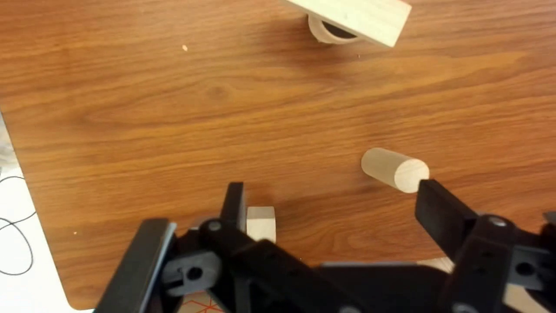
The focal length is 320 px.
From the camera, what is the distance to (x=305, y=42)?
30.9 centimetres

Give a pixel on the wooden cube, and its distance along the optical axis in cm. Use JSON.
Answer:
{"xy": [261, 225], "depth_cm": 31.5}

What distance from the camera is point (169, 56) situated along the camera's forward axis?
30.7 centimetres

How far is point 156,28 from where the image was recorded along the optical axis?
30.0cm

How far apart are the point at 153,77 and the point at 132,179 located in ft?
0.358

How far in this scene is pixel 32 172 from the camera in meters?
0.330

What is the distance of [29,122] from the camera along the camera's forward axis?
318 mm

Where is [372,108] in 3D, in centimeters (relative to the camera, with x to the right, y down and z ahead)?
(9.7, -5.1, 32.8)

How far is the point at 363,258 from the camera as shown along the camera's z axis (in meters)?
0.371

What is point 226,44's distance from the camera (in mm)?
306

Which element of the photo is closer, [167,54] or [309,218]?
[167,54]

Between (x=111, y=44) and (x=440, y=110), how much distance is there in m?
0.333

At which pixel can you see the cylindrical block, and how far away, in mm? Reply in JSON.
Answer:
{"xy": [386, 167], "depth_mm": 294}

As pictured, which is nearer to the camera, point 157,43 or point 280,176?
point 157,43

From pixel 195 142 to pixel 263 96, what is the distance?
8.5 centimetres

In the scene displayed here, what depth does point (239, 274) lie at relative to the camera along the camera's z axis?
0.305 feet

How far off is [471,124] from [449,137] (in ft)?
0.083

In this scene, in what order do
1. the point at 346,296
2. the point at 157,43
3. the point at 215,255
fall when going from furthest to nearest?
the point at 157,43 → the point at 215,255 → the point at 346,296

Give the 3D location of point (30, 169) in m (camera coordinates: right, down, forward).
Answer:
(-0.257, 0.012, 0.329)
